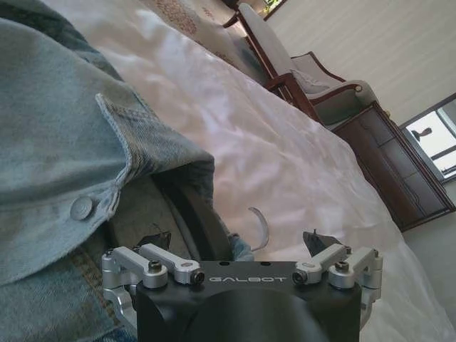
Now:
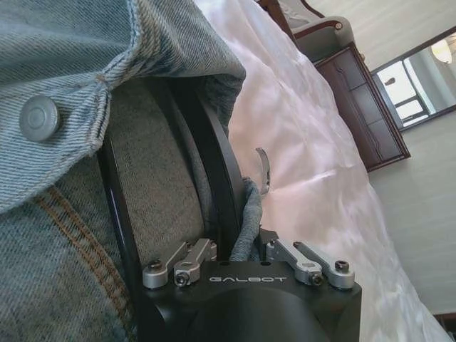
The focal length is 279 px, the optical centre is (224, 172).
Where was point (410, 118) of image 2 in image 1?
[453, 169]
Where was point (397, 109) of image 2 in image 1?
[434, 161]
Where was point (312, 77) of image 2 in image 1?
[326, 142]
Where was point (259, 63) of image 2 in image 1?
[260, 142]
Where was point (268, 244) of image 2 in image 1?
hidden
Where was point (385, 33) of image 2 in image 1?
[408, 90]
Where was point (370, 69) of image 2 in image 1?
[398, 124]
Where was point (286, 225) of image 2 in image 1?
hidden
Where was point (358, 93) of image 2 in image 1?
[388, 148]
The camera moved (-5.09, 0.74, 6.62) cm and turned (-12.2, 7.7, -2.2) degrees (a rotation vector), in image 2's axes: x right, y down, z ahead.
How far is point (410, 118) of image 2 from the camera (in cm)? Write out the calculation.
Match in image 1: (453, 169)
Lens distortion: small
Without the rotation = (453, 169) rotated by (12.2, -7.7, 2.2) degrees = (401, 119)
Parallax in x = 401 - 410 = -9 px, too small to triangulate
Depth by eye: about 253.3 cm
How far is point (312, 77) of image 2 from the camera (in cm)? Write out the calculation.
Match in image 1: (326, 142)
Lens distortion: small
Without the rotation = (326, 142) rotated by (12.2, -7.7, 2.2) degrees = (291, 85)
Parallax in x = 291 - 312 = -21 px
Pixels from centre = 291 - 224 = 67 px
Depth = (focal length * move right - pixels from centre * move ahead) / parallax = (279 * (-5.09) - 67 * 6.62) / (-21) = (-1420.11 - 443.54) / (-21) = -1863.65 / (-21) = 88.7 cm
